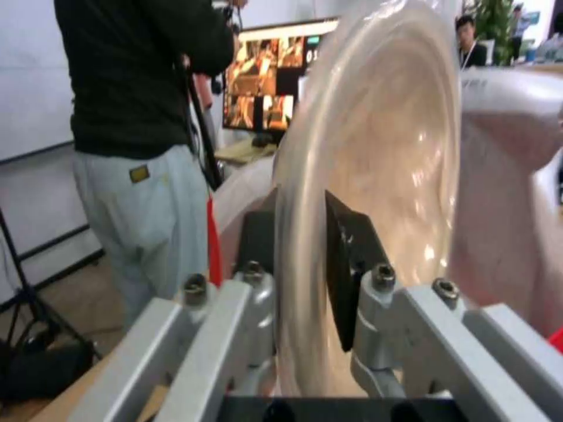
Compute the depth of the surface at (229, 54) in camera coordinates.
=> 88 centimeters.
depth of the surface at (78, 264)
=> 234 centimeters.
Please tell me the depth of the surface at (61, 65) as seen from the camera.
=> 201 centimeters.
